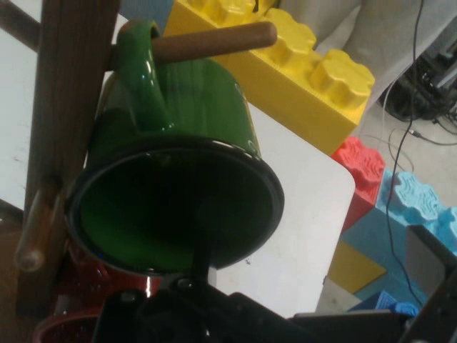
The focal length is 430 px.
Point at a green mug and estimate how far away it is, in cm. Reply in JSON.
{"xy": [175, 176], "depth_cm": 23.2}
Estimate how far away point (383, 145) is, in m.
1.681
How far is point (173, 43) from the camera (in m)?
0.151
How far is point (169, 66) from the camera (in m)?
0.182
